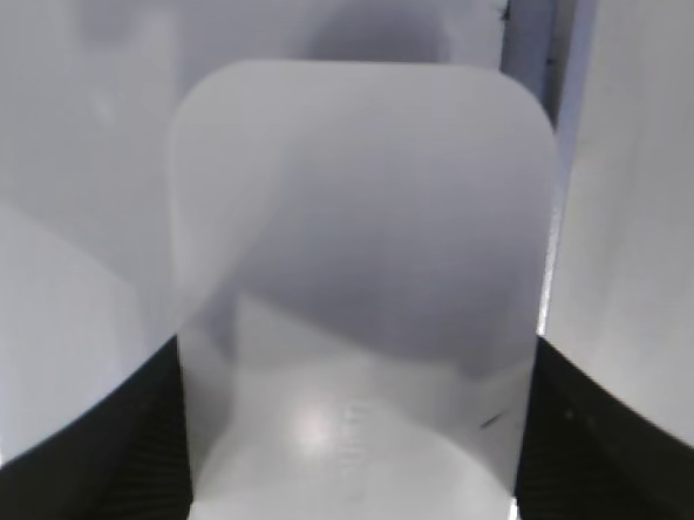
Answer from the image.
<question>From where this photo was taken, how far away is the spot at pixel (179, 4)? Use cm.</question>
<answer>It's 12.1 centimeters away.</answer>
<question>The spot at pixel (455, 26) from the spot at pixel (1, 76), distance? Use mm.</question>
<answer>approx 99 millimeters</answer>
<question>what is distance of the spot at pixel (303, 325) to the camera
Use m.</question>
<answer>0.103 meters from the camera.</answer>
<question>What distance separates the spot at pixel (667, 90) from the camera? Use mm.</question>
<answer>The spot at pixel (667, 90) sits about 134 millimeters away.</answer>
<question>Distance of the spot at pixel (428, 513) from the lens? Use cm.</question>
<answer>Depth: 11.5 centimeters.</answer>
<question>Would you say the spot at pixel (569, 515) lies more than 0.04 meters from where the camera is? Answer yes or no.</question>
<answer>yes</answer>
